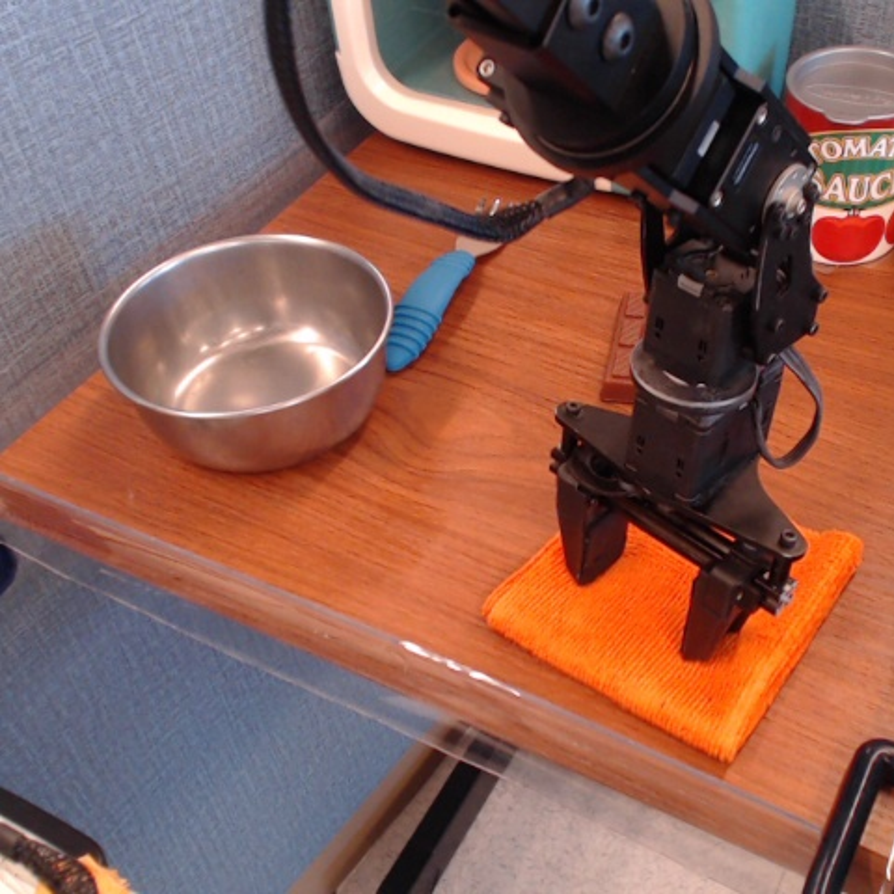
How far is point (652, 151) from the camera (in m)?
0.237
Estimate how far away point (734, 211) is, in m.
0.283
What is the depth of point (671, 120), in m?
0.234
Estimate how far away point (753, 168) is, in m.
0.280
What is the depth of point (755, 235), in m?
0.297
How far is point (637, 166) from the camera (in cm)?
24.0
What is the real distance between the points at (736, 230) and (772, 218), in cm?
1.5
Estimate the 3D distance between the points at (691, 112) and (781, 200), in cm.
7.0
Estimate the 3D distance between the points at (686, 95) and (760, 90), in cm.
4.3
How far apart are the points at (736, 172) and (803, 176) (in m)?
0.035
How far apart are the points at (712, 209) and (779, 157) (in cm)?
2.7
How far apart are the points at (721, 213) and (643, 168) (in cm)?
4.4
